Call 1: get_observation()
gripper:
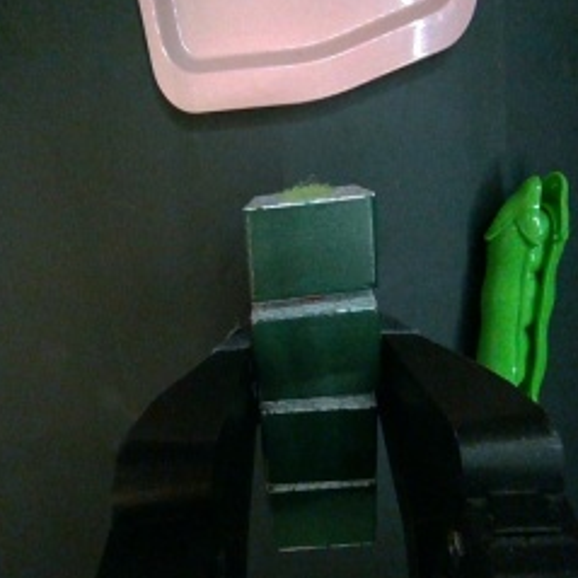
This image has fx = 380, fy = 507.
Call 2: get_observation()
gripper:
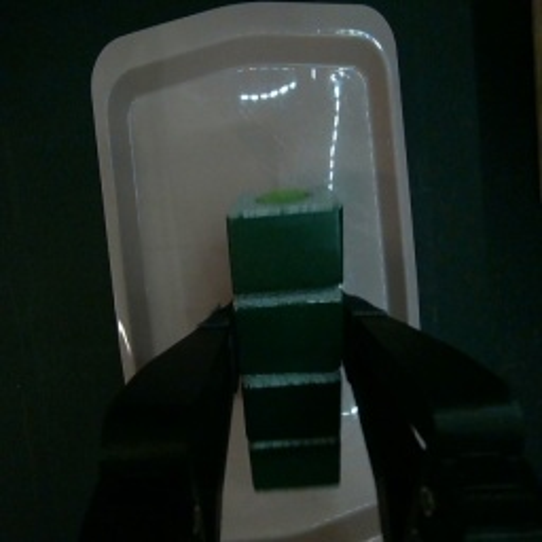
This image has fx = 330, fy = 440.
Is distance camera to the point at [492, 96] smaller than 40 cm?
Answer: Yes.
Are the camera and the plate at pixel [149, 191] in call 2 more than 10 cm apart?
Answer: Yes.
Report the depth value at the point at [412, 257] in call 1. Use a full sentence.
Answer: The point at [412, 257] in call 1 has a depth from the camera of 20 cm.
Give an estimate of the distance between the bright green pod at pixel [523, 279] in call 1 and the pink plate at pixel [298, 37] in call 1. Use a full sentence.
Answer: From the bright green pod at pixel [523, 279] in call 1 to the pink plate at pixel [298, 37] in call 1 it is 14 cm.
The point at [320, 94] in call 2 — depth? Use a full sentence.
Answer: The distance between the lens and the point at [320, 94] in call 2 is 18 cm.
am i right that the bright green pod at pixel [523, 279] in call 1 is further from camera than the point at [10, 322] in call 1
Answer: No.
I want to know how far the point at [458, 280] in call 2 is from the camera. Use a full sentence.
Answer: Along the camera's viewing axis, the point at [458, 280] in call 2 is 19 cm out.
